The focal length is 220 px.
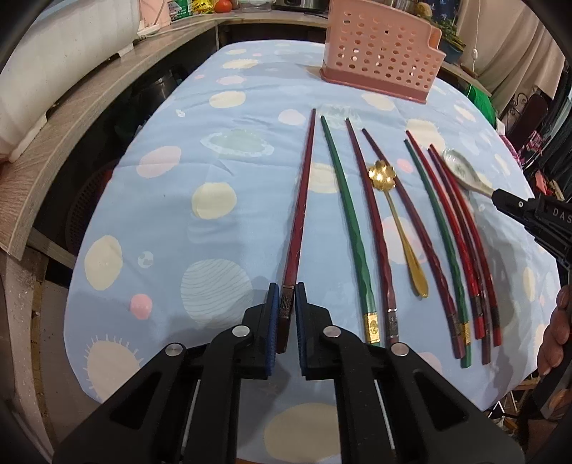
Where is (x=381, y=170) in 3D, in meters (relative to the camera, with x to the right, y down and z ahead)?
(0.083, -0.054, 0.175)

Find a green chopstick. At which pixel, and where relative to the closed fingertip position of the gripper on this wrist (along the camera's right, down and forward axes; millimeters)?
(348, 221), offset (46, -42, 29)

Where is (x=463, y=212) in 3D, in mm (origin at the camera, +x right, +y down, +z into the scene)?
(184, -19, 174)

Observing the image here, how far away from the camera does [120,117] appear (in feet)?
1.40

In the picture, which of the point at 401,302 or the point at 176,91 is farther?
the point at 176,91

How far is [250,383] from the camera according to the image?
0.352 feet

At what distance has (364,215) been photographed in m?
0.16

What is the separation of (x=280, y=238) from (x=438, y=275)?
0.416 ft

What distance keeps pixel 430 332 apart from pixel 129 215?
256 millimetres

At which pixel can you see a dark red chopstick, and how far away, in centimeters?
[302, 200], 16.4 centimeters

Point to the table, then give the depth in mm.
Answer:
(171,200), 160 mm

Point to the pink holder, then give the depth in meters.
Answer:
(382, 54), 0.211 meters

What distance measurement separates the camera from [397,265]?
0.479 feet

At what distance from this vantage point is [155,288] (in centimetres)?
12.9

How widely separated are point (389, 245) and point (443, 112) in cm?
31.8

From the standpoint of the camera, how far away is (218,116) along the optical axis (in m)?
0.21

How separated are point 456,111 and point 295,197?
412 millimetres

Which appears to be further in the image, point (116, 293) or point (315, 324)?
point (116, 293)

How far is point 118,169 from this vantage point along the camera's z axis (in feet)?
0.58

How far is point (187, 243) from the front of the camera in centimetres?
14.5

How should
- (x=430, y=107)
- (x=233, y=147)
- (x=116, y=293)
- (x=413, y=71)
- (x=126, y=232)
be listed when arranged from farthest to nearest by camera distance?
(x=430, y=107) → (x=413, y=71) → (x=233, y=147) → (x=126, y=232) → (x=116, y=293)

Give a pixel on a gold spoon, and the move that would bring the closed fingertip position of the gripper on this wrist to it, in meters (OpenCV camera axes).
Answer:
(395, 214), offset (0.090, -0.049, 0.036)
